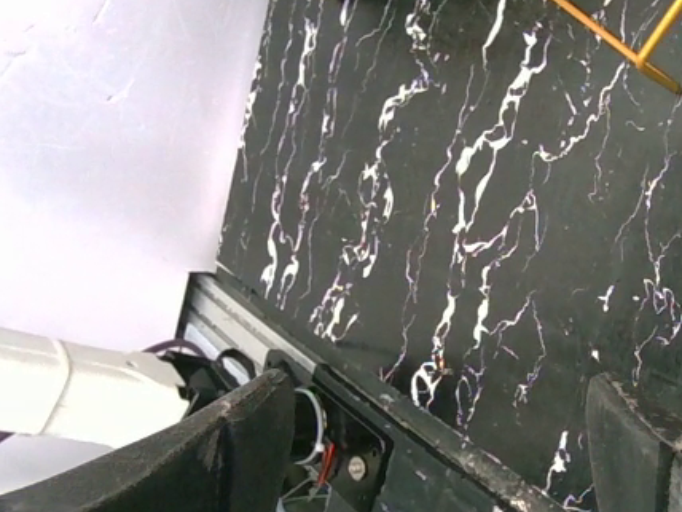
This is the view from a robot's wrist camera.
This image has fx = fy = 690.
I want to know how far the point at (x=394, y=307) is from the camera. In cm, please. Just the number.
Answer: 55.4
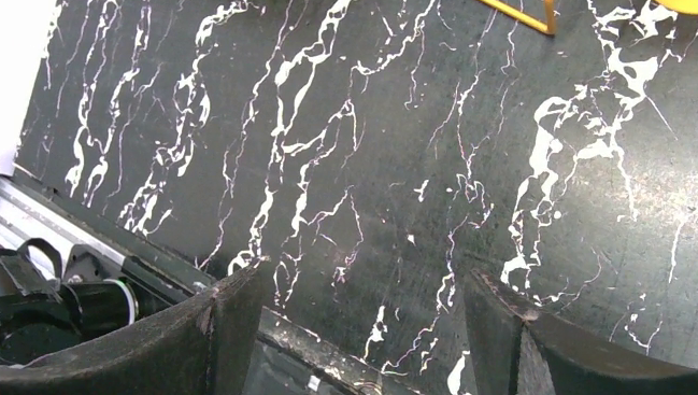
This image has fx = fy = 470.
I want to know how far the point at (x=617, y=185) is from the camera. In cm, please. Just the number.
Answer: 26.5
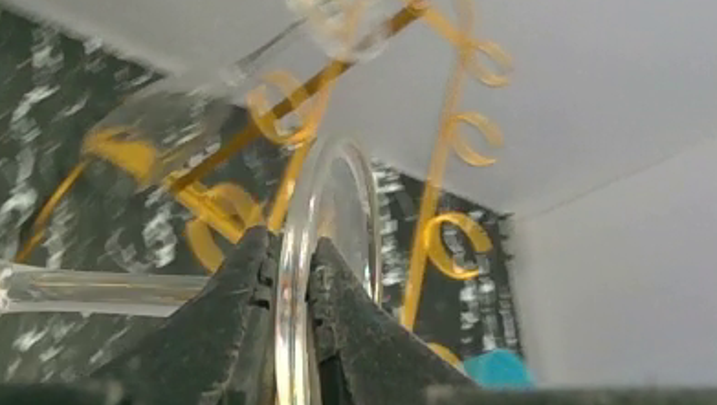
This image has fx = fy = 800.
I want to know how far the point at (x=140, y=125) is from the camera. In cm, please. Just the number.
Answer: 70.8
